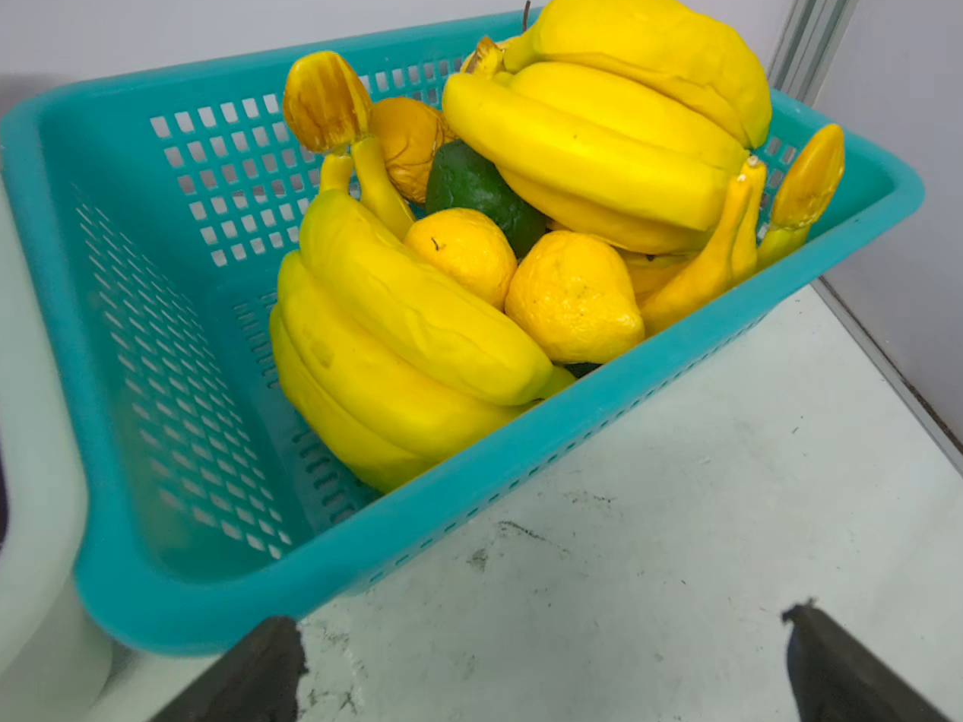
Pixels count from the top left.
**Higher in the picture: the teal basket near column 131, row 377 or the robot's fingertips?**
The teal basket near column 131, row 377

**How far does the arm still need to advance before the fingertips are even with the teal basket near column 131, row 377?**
Approximately 7.4 centimeters

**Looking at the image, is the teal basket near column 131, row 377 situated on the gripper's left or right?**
Left

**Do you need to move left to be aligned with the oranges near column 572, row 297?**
No

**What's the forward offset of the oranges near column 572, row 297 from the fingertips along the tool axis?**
Approximately 12.9 centimeters

